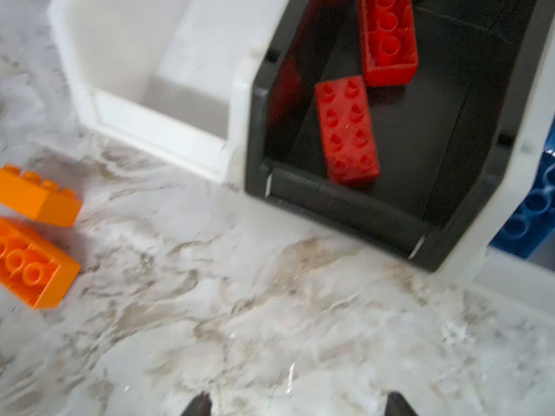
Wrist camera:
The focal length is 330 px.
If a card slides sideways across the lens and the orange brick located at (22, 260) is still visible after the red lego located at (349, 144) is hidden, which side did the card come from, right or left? right
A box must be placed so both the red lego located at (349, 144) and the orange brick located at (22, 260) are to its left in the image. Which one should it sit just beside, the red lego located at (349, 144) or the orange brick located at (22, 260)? the red lego
